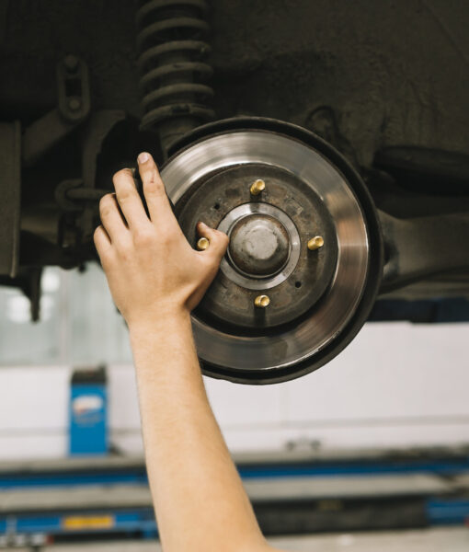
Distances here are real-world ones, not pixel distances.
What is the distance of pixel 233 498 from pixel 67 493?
3.21m

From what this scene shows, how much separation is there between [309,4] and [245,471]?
3042 mm

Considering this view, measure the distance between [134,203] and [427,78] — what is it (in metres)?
0.66

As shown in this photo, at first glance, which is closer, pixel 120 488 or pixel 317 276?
pixel 317 276

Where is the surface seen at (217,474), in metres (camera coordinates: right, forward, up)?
(-0.01, 0.48, -0.15)

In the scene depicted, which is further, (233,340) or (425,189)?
(425,189)

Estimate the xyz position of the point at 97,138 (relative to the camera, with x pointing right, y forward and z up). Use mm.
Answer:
(-202, 930, 203)

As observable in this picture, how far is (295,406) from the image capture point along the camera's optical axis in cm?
418

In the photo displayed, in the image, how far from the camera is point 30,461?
373 centimetres

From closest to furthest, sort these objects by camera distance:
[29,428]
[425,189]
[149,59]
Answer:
[149,59] < [425,189] < [29,428]

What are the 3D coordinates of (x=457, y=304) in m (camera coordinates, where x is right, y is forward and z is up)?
(0.59, 1.66, -0.07)

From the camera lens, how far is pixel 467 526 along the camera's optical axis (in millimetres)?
3672

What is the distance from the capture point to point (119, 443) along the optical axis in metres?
4.03

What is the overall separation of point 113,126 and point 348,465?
3192 millimetres

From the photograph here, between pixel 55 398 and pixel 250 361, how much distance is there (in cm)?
361

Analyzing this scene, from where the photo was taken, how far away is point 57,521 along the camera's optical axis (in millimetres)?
3240

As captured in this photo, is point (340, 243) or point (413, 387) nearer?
point (340, 243)

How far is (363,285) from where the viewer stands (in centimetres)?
72

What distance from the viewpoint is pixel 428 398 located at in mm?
4273

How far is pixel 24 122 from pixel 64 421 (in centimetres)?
333

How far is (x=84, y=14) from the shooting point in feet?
3.18

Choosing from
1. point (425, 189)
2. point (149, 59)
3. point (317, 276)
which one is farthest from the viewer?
point (425, 189)

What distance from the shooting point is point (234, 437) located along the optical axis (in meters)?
4.10
